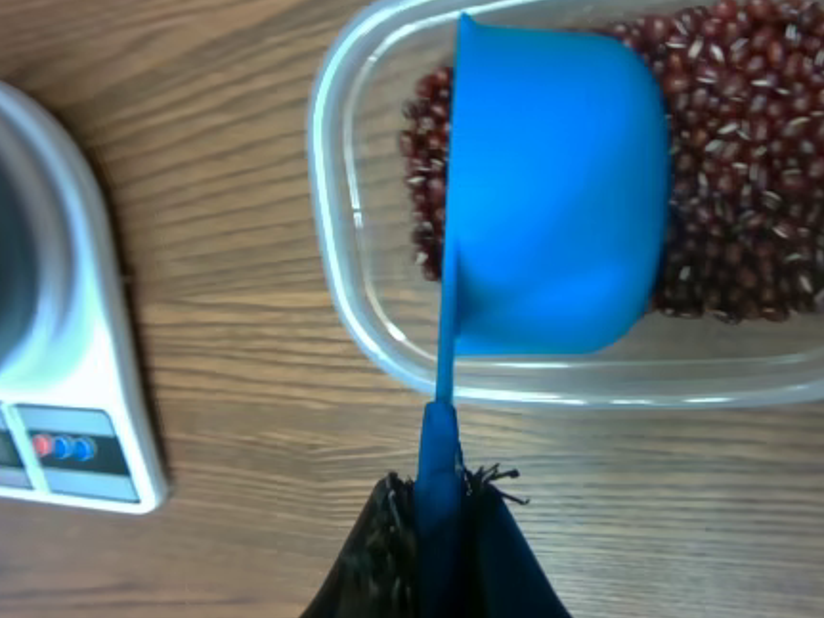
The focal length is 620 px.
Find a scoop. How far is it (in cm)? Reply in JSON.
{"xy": [561, 129], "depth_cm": 12.7}
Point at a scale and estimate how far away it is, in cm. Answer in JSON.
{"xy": [46, 441], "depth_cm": 31.7}
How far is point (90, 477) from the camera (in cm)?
31.6
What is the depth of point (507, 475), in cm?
26.1
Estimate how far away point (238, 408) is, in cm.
29.8
